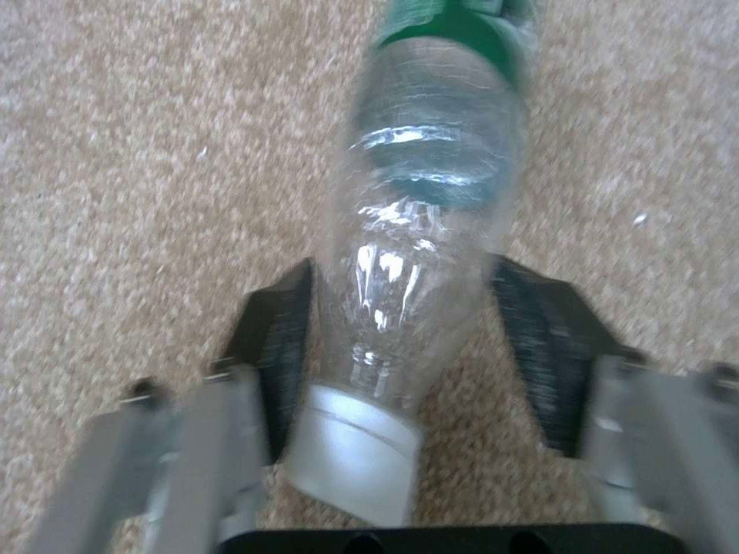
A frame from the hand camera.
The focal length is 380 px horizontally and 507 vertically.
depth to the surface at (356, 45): 202mm.
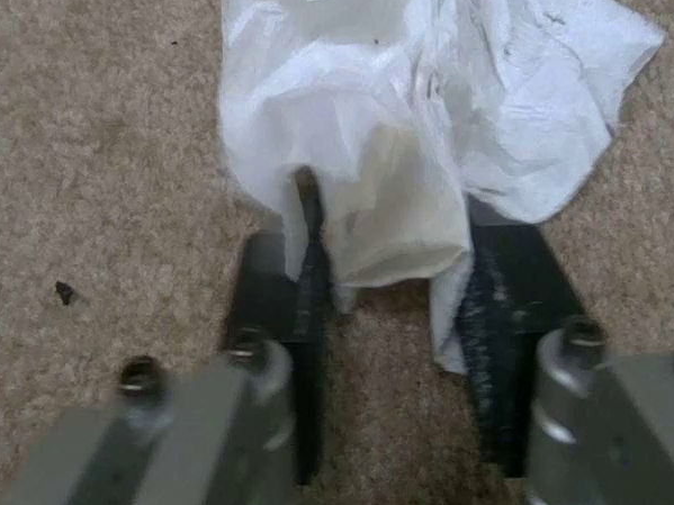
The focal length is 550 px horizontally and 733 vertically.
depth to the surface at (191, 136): 158mm.
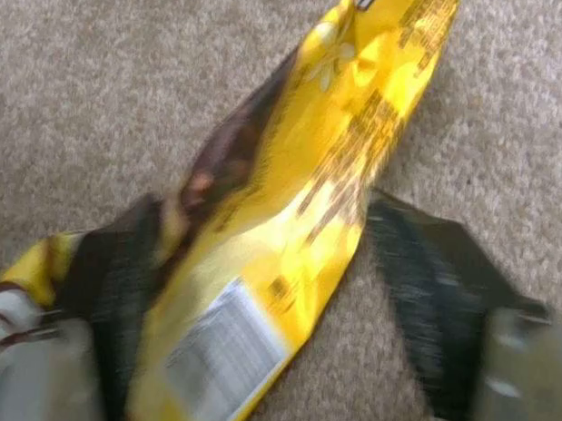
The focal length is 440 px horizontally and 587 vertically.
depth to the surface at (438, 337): 98mm.
